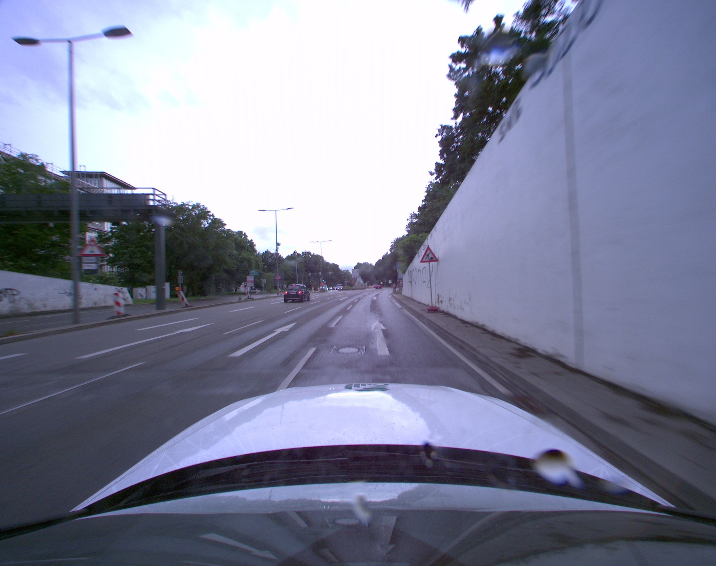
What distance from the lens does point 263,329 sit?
911cm

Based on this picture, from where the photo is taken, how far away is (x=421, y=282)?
1649 cm

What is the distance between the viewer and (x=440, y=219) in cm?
1163

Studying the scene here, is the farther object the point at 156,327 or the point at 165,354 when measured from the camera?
the point at 156,327

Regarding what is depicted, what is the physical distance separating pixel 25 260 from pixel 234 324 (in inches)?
955

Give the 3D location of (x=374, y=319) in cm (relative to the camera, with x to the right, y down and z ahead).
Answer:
(49, 154, 1097)

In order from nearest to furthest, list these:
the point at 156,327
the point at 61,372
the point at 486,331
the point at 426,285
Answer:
1. the point at 61,372
2. the point at 486,331
3. the point at 156,327
4. the point at 426,285

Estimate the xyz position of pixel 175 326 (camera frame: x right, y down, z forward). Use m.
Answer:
(-6.89, 1.62, 9.86)

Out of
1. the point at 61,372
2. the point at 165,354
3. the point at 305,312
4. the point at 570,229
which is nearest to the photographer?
the point at 570,229

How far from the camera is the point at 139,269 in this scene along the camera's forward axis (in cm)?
3386

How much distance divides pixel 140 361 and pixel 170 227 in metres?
41.3

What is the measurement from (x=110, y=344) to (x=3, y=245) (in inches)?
1033

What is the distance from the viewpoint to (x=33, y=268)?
2116 cm

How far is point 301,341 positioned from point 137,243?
40204mm

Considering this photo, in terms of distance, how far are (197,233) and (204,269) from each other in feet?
18.7

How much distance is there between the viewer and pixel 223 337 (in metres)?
7.90

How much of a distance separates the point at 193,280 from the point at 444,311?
134ft

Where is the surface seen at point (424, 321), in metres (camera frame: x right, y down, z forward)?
(2.32, 1.49, 10.12)

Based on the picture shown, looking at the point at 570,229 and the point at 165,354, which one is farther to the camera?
the point at 165,354

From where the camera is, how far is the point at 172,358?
5603 mm

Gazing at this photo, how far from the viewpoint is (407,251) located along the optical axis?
2045 cm

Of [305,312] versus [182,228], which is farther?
[182,228]

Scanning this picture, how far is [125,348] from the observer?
6545 mm
